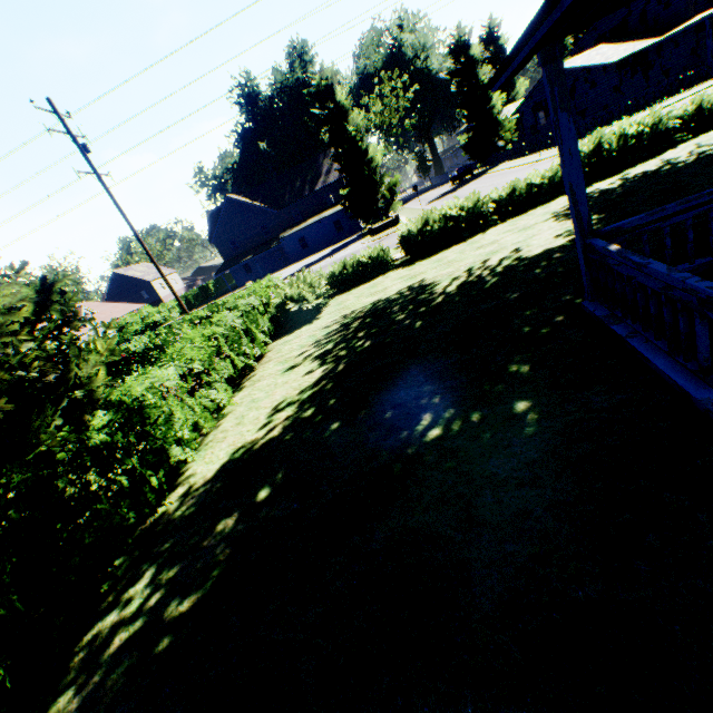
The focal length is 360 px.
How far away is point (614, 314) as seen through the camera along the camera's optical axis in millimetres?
4922

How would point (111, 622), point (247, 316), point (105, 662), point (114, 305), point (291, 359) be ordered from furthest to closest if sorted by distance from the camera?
point (114, 305) > point (247, 316) > point (291, 359) > point (111, 622) > point (105, 662)

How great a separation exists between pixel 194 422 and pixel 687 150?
17.1m

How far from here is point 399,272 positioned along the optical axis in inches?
562

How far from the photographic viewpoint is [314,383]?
7863 mm

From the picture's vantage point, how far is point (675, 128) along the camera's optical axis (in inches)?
531

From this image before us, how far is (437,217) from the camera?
48.5 feet

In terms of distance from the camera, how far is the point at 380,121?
50.4 metres

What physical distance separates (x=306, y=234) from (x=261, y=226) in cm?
889

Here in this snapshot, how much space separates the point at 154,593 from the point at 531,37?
23.0ft

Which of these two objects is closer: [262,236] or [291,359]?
[291,359]

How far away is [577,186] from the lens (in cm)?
488

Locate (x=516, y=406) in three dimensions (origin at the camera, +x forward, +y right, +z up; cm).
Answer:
(446, 200, -62)

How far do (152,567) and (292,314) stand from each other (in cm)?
979

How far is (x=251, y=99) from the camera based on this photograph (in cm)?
5516

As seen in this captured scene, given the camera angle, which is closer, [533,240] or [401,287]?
[533,240]

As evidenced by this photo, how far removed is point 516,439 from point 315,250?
4512 cm

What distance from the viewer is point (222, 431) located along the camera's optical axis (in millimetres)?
7707

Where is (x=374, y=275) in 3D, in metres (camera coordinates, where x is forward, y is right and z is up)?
(15.59, 0.80, 3.53)

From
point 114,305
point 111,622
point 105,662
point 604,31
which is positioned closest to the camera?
point 105,662

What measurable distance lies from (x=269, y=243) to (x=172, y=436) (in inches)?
1813

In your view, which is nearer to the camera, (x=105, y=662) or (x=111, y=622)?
(x=105, y=662)

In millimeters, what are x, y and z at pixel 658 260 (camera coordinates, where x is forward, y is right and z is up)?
(6176, 5240, 1669)
